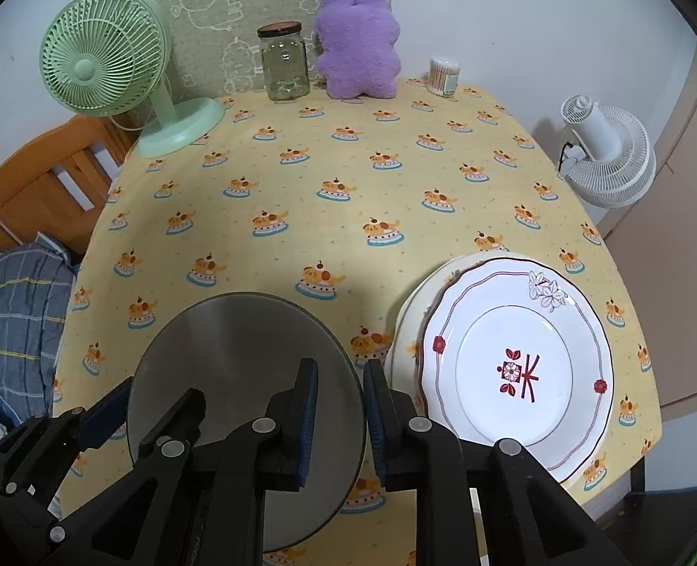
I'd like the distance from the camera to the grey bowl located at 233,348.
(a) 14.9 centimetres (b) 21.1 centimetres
(a)
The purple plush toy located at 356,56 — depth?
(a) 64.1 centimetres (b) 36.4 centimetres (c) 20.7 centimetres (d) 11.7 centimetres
(b)
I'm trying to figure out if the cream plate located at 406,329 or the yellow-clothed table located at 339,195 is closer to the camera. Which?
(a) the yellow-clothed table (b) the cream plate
(b)
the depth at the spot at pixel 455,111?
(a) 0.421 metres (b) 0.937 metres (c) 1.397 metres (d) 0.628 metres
(a)
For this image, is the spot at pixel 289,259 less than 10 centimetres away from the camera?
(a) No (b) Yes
(a)
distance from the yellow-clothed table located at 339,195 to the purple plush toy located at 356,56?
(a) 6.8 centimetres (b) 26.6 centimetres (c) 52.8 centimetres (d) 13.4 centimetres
(b)
